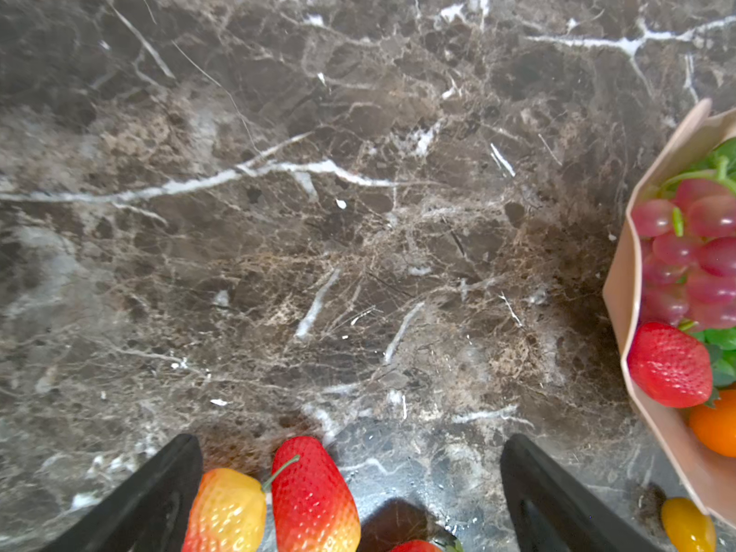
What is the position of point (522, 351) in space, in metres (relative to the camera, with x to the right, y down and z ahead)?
(0.103, 0.047, 0.212)

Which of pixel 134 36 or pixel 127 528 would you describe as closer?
pixel 127 528

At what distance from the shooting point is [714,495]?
0.608 feet

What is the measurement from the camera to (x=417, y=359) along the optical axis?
0.626ft

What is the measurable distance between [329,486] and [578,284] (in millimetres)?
208

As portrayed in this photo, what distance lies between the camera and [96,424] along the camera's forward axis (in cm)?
14.1

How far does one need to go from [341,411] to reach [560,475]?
119 millimetres

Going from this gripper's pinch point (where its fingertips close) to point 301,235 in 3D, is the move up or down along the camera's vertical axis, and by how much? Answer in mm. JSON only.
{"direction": "up", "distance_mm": 72}

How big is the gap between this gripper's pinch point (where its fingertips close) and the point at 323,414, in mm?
84

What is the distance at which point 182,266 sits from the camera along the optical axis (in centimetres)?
15.6

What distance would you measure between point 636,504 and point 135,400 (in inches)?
12.98

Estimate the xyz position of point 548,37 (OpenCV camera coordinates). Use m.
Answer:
(0.134, -0.167, 0.239)

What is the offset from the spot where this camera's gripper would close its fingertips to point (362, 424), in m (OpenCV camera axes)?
(0.002, 0.029, 0.084)

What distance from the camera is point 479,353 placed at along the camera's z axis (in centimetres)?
20.3

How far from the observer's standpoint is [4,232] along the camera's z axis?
135mm

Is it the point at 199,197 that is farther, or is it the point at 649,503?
the point at 649,503

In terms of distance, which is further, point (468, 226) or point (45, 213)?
point (468, 226)

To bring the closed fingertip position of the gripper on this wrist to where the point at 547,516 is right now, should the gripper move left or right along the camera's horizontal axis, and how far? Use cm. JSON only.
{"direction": "right", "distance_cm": 4.9}

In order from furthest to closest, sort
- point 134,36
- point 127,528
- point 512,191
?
point 512,191 > point 134,36 > point 127,528

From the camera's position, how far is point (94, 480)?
0.139 metres

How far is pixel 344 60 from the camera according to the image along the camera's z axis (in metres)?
0.190

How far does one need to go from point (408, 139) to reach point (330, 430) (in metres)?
0.171

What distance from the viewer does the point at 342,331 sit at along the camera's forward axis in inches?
7.04

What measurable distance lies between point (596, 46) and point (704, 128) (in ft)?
0.420

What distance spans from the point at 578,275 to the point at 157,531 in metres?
0.263

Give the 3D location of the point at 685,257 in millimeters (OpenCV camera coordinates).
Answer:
(158, -9, 163)

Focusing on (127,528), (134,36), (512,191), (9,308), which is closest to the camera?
(127,528)
